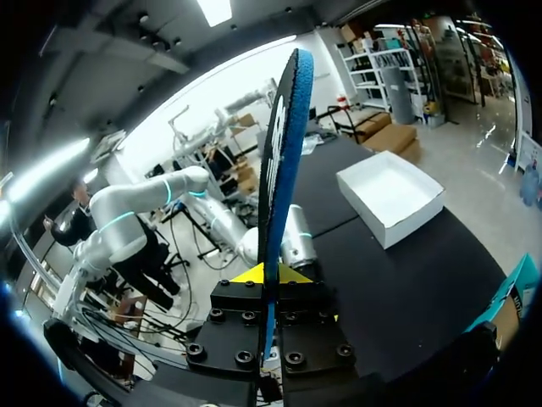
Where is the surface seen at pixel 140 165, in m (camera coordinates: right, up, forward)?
(-4.000, 1.030, 4.284)

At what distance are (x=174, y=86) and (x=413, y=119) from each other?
5.477 metres

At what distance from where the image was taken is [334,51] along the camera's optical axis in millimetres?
3341

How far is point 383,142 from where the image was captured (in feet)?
5.467

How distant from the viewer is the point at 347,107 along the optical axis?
420.0cm

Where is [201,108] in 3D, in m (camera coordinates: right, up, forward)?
(-1.845, 2.371, 3.953)

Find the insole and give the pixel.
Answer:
(284, 170)

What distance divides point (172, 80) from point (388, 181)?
500.4 centimetres

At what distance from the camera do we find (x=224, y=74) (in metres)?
3.618

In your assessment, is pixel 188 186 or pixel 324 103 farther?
pixel 324 103

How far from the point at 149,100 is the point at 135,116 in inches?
24.18

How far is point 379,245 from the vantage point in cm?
49.2

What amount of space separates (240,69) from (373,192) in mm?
4566

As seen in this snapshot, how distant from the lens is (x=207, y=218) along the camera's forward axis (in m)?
0.621

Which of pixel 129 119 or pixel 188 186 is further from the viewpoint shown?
pixel 129 119

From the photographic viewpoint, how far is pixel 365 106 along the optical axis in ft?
13.103

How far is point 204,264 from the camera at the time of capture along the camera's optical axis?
202.9cm

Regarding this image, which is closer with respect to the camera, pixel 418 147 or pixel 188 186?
pixel 188 186
